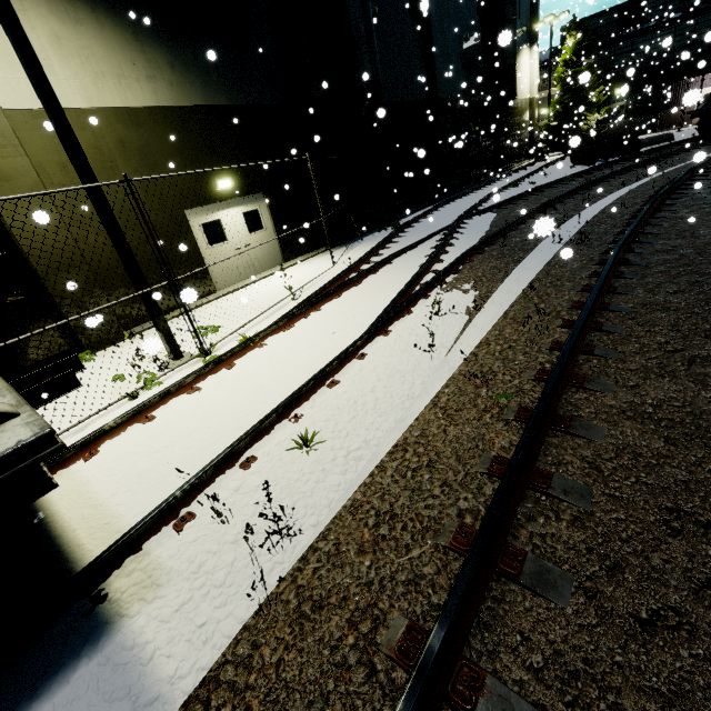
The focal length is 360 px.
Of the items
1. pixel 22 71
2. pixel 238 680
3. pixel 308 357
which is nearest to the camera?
pixel 238 680

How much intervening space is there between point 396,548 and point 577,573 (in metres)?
1.10

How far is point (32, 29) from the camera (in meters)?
7.39

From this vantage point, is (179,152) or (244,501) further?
(179,152)

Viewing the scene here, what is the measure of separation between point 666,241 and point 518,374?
5397mm

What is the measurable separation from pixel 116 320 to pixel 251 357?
520cm

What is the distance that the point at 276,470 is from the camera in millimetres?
3373

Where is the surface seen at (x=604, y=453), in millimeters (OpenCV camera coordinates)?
(1965, 775, 2801)

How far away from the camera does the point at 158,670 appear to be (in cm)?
215

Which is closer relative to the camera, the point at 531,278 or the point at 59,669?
the point at 59,669

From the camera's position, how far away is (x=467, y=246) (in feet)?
30.5

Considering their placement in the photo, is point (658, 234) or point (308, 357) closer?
point (308, 357)

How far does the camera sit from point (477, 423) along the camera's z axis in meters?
3.43

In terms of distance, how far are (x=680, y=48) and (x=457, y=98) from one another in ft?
73.1

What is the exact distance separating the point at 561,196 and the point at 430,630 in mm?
13946

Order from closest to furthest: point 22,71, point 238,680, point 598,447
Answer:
point 238,680, point 598,447, point 22,71

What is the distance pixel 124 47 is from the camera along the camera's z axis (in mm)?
8633

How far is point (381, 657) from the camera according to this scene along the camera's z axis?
193cm

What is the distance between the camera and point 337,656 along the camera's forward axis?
2002mm

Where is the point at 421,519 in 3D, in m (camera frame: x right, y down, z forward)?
(0.49, 1.22, 2.64)

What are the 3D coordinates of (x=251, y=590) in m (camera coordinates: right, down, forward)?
(-0.73, 1.64, 2.49)

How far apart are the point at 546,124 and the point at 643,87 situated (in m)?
8.07

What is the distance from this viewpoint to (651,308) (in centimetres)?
462
